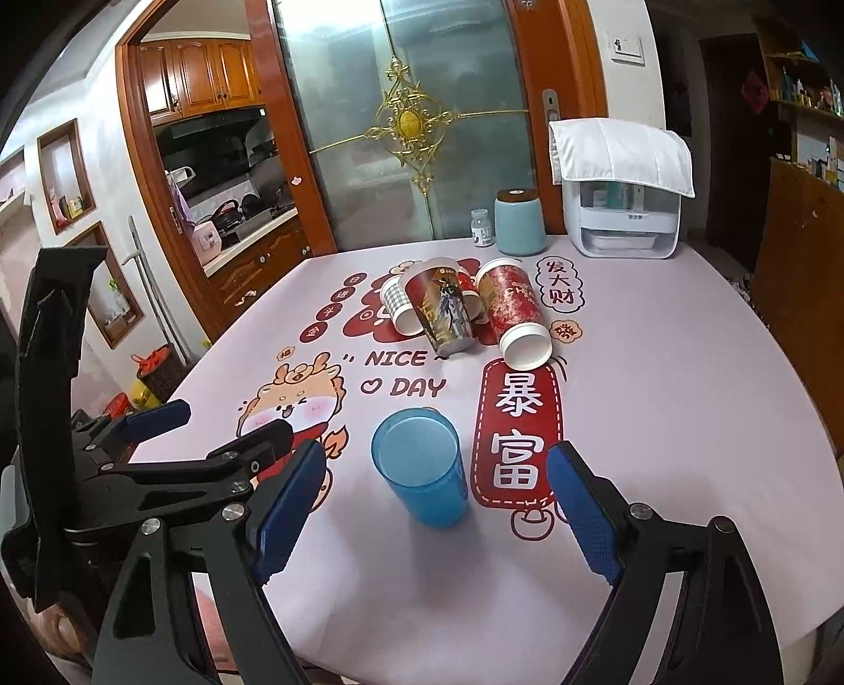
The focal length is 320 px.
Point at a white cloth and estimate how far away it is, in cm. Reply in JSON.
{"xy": [587, 148], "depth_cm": 45.6}
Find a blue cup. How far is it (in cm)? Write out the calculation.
Location: (414, 443)
Opposite edges: (393, 491), (458, 442)
Apparent size = sqrt((458 - 393)^2 + (491 - 442)^2) = 81 px
True size ≈ 5.9 cm
Depth = focal length * true size / apparent size = 320 * 5.9 / 81 = 23.3 cm
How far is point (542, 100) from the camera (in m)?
0.544
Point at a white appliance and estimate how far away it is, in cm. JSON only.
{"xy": [625, 174], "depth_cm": 45.1}
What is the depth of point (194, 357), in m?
1.411
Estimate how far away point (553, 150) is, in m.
0.590
